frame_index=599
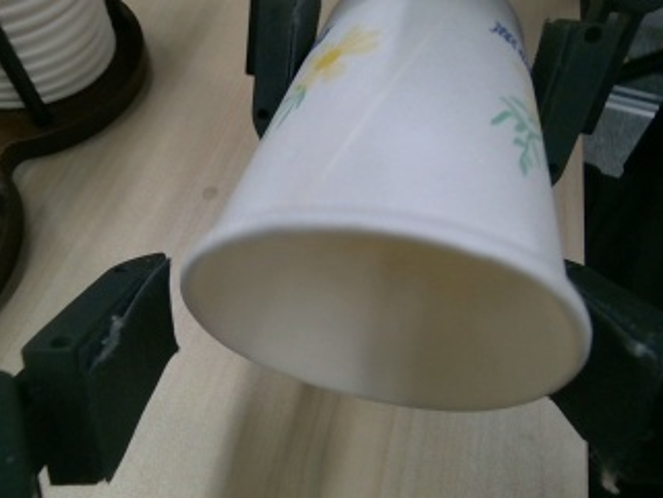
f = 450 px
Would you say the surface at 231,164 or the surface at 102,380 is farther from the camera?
The surface at 231,164
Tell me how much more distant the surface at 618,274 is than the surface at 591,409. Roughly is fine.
16 cm
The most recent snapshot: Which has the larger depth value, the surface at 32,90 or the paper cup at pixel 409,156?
The surface at 32,90
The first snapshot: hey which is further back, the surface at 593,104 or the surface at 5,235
The surface at 5,235
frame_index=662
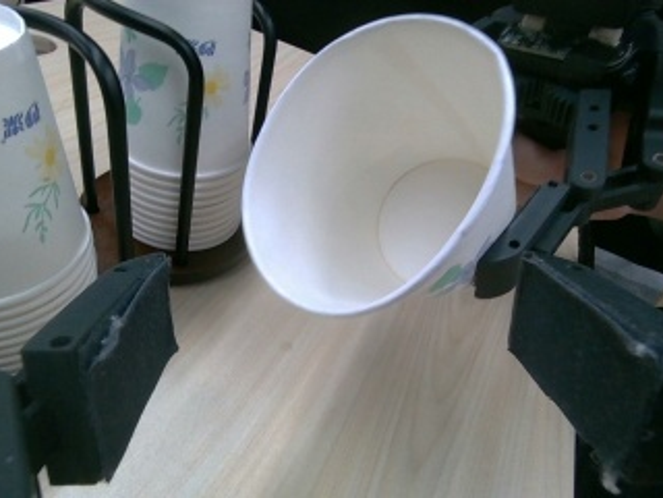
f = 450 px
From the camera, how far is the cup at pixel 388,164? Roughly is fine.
16 cm
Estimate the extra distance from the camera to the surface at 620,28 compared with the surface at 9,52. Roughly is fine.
6 cm
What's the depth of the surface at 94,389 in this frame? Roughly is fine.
6 cm
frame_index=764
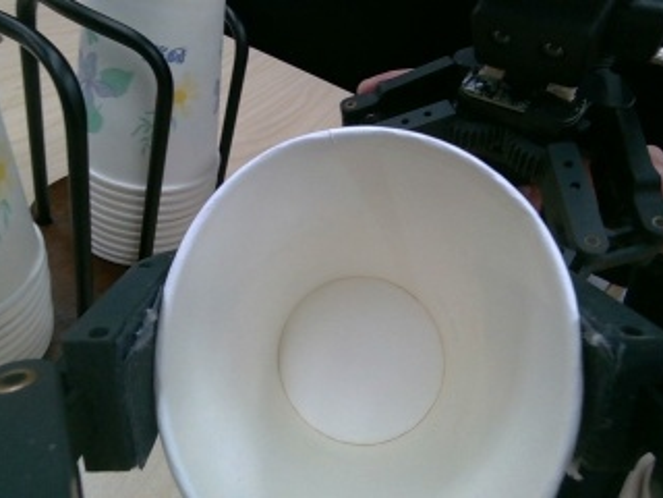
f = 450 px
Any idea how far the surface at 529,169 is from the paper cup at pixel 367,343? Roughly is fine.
11 cm
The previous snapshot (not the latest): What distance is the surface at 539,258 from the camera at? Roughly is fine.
9 cm
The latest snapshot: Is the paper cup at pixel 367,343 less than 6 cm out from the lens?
Nope
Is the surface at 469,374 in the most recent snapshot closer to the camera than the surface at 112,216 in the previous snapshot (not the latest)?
Yep
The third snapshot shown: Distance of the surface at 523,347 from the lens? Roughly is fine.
8 cm
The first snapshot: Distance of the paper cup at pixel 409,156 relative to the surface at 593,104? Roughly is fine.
7 cm
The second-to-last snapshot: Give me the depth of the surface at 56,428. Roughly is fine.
6 cm
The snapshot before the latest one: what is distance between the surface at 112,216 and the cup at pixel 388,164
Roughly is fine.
17 cm
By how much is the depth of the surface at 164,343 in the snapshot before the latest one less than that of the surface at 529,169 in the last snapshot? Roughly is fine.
10 cm
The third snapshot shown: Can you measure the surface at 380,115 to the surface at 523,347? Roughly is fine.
15 cm
